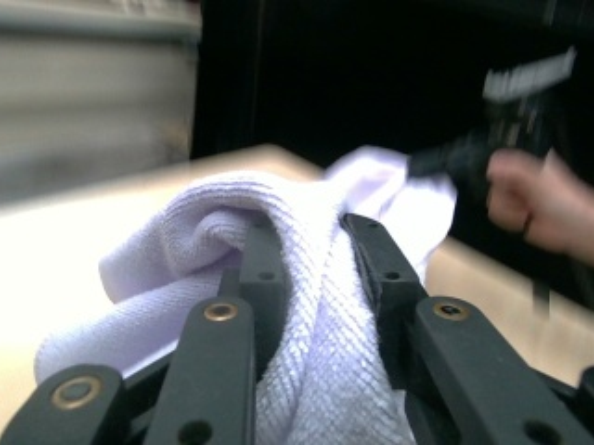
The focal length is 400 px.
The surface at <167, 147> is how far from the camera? around 213.5 centimetres
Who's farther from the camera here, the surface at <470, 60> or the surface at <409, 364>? the surface at <470, 60>
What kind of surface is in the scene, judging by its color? A light tan tabletop
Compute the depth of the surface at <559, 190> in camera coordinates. around 38.7 centimetres
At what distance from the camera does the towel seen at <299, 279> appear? around 8.3 centimetres
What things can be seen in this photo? A pale towel held in dark gripper fingers, a light tabletop, a blurry hand, and a dark device near the hand.
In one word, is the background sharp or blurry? Blurry
